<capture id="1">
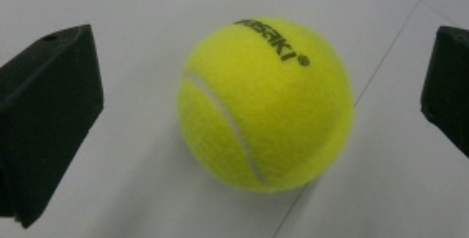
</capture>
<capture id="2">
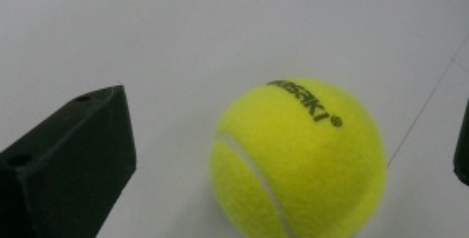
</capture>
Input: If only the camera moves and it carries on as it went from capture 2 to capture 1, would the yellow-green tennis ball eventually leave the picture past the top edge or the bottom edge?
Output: The top edge
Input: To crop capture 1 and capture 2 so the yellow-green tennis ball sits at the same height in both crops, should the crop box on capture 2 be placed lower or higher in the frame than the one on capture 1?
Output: Lower
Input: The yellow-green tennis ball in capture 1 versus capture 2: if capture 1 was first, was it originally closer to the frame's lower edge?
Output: No
